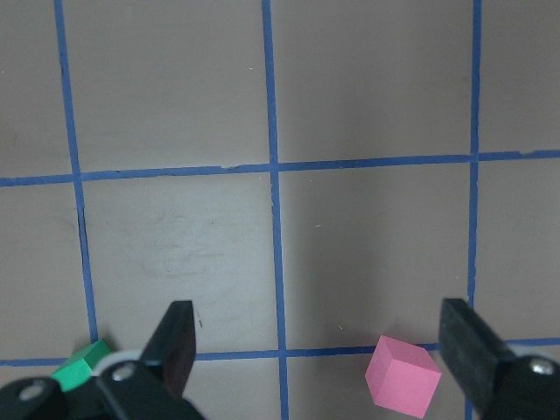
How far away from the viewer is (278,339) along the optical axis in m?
0.517

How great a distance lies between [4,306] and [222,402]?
301mm

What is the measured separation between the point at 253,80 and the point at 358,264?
0.253 metres

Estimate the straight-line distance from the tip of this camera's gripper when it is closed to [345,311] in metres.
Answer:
0.368

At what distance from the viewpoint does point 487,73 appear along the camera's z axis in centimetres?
47.1

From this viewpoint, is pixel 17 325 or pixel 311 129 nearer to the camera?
pixel 311 129

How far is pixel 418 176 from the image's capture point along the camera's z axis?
19.21 inches

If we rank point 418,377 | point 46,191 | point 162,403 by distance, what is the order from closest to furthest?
point 162,403
point 418,377
point 46,191

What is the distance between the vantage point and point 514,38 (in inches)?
18.35

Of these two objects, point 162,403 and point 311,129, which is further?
point 311,129

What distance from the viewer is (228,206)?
0.494 metres

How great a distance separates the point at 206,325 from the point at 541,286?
1.379 feet

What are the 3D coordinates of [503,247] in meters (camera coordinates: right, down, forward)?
(0.265, 0.047, 0.500)

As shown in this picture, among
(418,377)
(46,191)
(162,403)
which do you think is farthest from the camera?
(46,191)

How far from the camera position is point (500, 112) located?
0.477m

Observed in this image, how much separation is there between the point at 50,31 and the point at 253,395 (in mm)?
503

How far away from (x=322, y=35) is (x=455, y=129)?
189mm

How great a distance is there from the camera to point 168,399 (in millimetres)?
83

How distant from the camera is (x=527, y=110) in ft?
1.565

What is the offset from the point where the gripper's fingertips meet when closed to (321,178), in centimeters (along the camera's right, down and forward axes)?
(3.0, -7.5, 32.9)

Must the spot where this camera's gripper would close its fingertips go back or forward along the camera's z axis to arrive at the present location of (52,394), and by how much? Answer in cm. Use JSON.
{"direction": "back", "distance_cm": 6.6}

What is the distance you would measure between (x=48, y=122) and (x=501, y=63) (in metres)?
0.532

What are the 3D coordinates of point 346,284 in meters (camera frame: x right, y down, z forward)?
(0.074, 0.094, 0.507)

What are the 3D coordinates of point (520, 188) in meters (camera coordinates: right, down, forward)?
(0.279, -0.024, 0.490)

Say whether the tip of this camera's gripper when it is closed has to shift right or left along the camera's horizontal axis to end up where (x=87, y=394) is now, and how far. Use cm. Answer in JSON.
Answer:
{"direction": "left", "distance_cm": 5.9}

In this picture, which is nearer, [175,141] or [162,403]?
[162,403]

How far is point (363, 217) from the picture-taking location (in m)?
0.495
